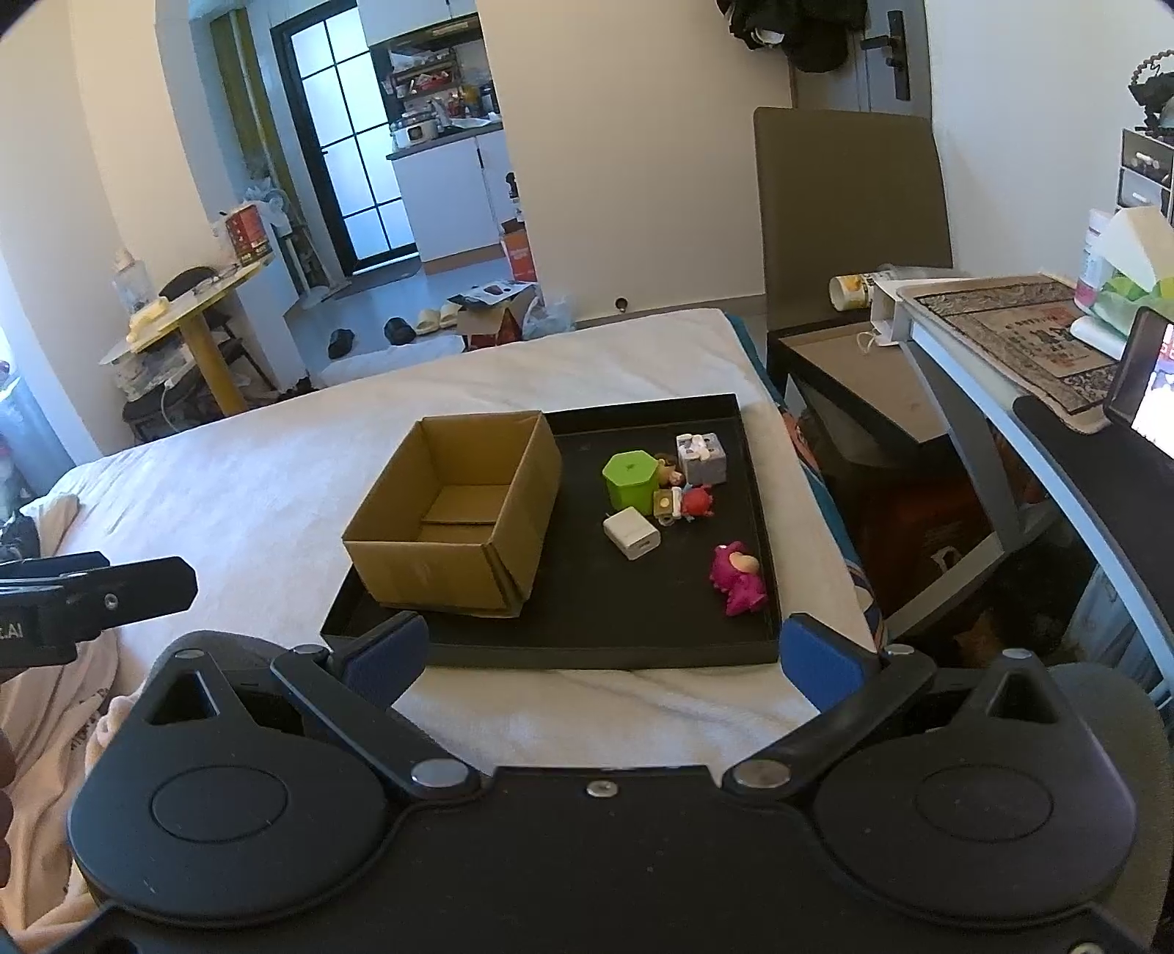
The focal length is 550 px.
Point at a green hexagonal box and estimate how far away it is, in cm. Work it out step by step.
Pixel: (629, 478)
Edge pixels: (630, 451), (630, 506)
Span in pixels = 506 - 451 = 55 px
Physical span: about 5.7 cm
Distance from the camera = focal length * physical span / span in pixels = 550 * 5.7 / 55 = 57.0 cm
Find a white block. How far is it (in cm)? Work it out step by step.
Pixel: (631, 533)
Edge pixels: (614, 514), (649, 552)
Span in pixels = sqrt((649 - 614)^2 + (552 - 514)^2) = 52 px
Physical span: about 5.0 cm
Distance from the camera = focal length * physical span / span in pixels = 550 * 5.0 / 52 = 52.9 cm
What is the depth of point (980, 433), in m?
0.441
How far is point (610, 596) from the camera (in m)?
0.473
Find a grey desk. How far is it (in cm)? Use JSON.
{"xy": [1071, 484], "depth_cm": 19.9}
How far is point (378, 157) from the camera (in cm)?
270.5
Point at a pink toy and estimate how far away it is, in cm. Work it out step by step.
Pixel: (738, 577)
Edge pixels: (726, 545), (747, 613)
Span in pixels = sqrt((747 - 726)^2 + (613 - 545)^2) = 71 px
Physical span: about 6.0 cm
Distance from the camera = focal length * physical span / span in pixels = 550 * 6.0 / 71 = 46.5 cm
